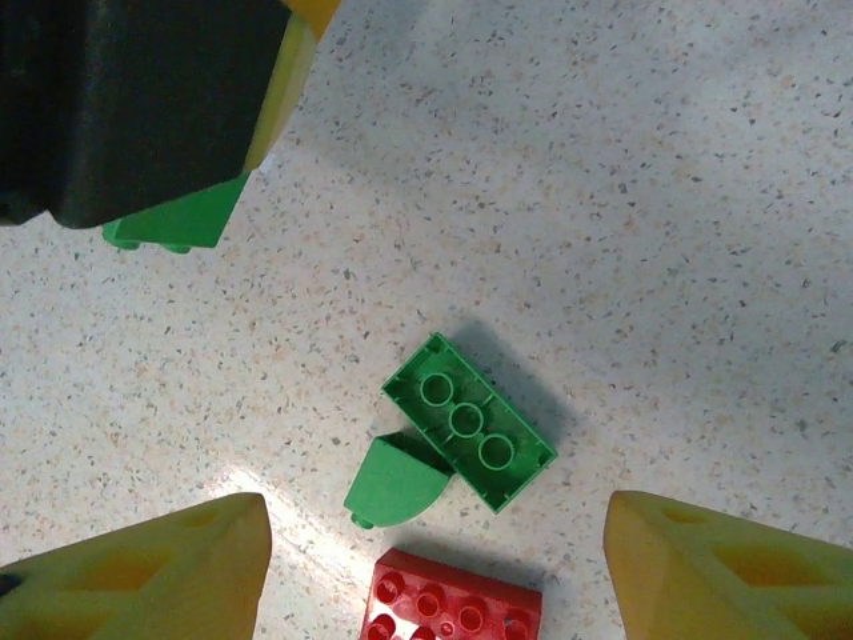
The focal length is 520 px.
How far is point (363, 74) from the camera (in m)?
0.250
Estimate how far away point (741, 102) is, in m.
0.208
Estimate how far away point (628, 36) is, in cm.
22.2
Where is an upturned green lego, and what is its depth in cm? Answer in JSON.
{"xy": [469, 422], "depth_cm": 20.2}
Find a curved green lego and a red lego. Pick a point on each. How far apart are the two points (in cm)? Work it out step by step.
Curved green lego: at (395, 480), depth: about 18.9 cm
Red lego: at (453, 603), depth: about 19.1 cm
Offset in the image plane: about 5.1 cm
Depth offset = 19.1 - 18.9 = 0.2 cm
Total distance = sqrt(offset in the image plane^2 + depth offset^2) = sqrt(5.1^2 + 0.2^2) = 5.1 cm
